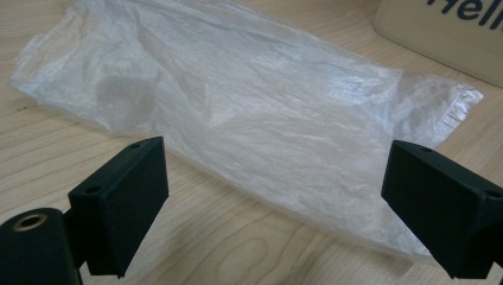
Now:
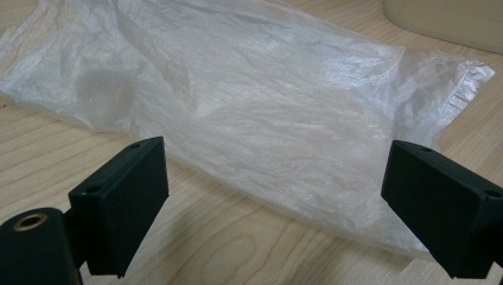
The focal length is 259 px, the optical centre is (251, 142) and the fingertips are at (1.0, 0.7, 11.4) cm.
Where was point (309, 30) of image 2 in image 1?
[315, 50]
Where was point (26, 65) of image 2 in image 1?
[50, 70]
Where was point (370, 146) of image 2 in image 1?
[372, 159]
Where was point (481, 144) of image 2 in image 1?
[471, 161]
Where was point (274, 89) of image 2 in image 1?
[283, 103]
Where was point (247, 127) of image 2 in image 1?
[259, 137]
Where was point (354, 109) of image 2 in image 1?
[356, 125]
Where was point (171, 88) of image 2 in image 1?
[187, 97]
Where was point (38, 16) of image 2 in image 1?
[64, 24]
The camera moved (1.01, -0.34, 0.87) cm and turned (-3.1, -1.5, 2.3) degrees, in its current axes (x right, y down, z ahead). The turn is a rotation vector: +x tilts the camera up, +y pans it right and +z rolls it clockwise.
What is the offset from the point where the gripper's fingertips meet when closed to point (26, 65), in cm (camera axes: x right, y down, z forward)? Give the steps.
Match in image 1: (50, 70)
Lens distortion: small
Corrected for the turn = (50, 70) rotated by (3.1, 1.5, -2.3) degrees = (55, 64)
Parallax in x = 55 - 26 = 29 px
Pixels from centre = 55 - 251 = -196 px
Depth = (focal length · move right - pixels from centre · move ahead) / parallax = (259 · 1.01 - (-196) · 0.87) / 29 = (261.59 - (-170.52)) / 29 = 432.11 / 29 = 14.9 cm
Right of the camera ≈ -13.1 cm
Down from the camera ≈ -4.5 cm
From the fingertips = (right, down, depth) - fingertips = (-13.1, -4.5, 14.9) - (1.0, 0.7, 11.4) = (-14.1, -5.2, 3.5) cm
Between the fingers? no
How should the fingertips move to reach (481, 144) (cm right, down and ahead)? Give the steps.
Match in image 1: (471, 161)
Lens distortion: small
Corrected for the turn = (471, 161) rotated by (3.1, 1.5, -2.3) degrees = (483, 138)
Parallax in y = 138 - 144 = -6 px, too small to triangulate
Depth by eye ≈ 14.8 cm
Right of the camera ≈ 13.3 cm
Down from the camera ≈ 0.1 cm
From the fingertips = (right, down, depth) - fingertips = (13.3, 0.1, 14.8) - (1.0, 0.7, 11.4) = (12.3, -0.6, 3.4) cm
Between the fingers? no
